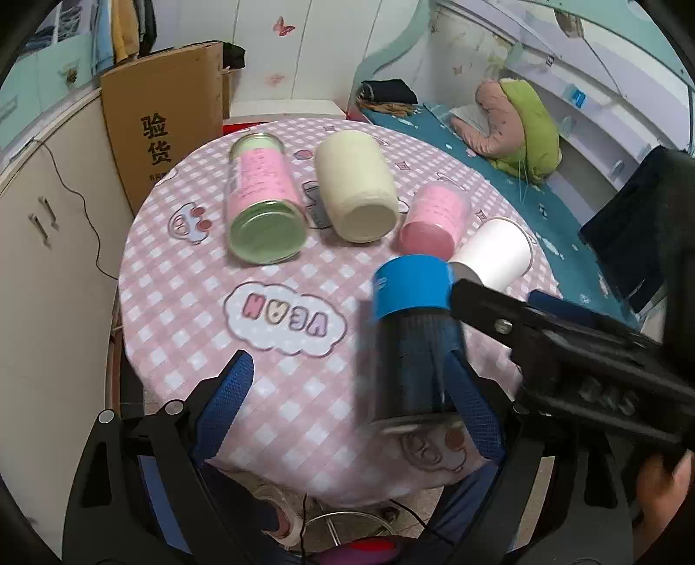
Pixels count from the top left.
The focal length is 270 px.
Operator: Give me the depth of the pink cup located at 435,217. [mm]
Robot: Approx. 228 millimeters.
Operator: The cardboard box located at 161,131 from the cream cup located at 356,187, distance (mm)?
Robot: Approx. 957 millimeters.
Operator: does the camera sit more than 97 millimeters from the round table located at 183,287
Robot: Yes.
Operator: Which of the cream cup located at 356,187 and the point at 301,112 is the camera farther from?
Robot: The point at 301,112.
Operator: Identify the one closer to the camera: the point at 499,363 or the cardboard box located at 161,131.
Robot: The point at 499,363.
